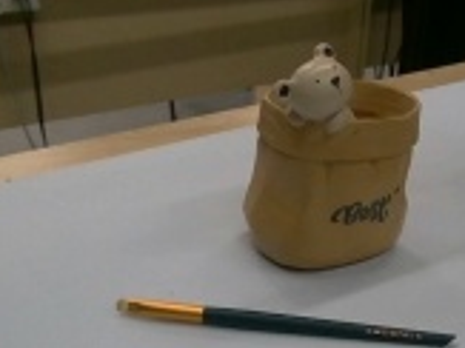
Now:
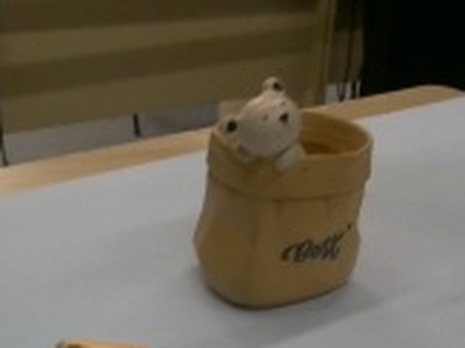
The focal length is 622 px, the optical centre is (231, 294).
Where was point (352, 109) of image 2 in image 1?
[393, 84]
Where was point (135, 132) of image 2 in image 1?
[172, 117]
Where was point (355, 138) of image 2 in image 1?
[402, 103]
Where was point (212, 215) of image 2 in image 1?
[263, 180]
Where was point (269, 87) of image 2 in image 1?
[320, 52]
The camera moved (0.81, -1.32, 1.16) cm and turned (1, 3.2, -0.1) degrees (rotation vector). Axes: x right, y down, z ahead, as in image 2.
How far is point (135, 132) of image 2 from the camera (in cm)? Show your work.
Same point in image 1: (172, 117)
Lens distortion: small
Without the rotation = (172, 117) rotated by (-1, -3.2, 0.1) degrees = (137, 127)
Shift in y = 127 − 132 = -5 px, too small to triangulate
Estimated depth ≈ 254.0 cm
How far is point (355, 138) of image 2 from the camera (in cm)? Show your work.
Same point in image 1: (402, 103)
Lens distortion: small
Without the rotation = (402, 103) rotated by (-1, -3.2, 0.1) degrees = (365, 118)
Shift in y = 118 − 138 = -20 px
Pixels from centre = 118 − 294 = -176 px
Depth = (focal length × move down − pixels from centre × move ahead) ÷ shift = (622 × (-1.32) − (-176) × 1.16) ÷ (-20) = (-821.04 − (-204.16)) ÷ (-20) = -616.88 ÷ (-20) = 30.8 cm
